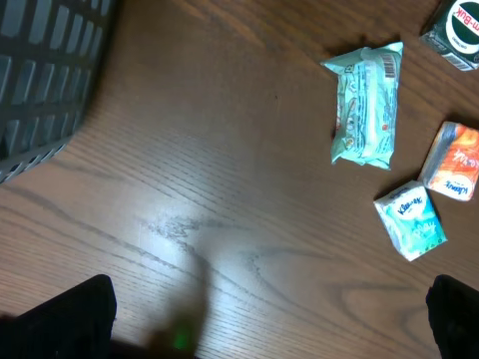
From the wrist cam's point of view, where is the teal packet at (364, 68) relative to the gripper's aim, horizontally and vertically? 0.089 m right; 0.034 m up
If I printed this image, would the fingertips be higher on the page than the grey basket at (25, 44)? no
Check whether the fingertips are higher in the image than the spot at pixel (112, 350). yes
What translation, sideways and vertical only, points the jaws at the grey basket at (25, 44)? 0.128 m left; 0.062 m up
